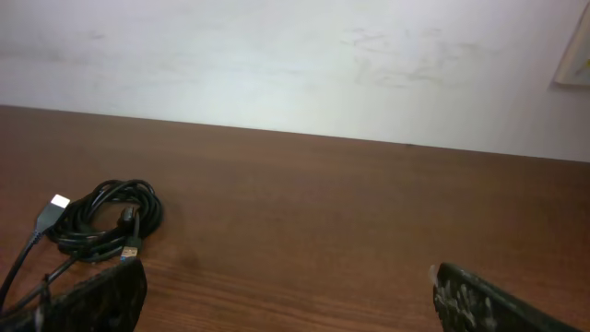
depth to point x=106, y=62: 647 mm.
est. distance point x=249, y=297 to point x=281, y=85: 427 mm.
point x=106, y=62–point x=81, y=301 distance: 729 mm.
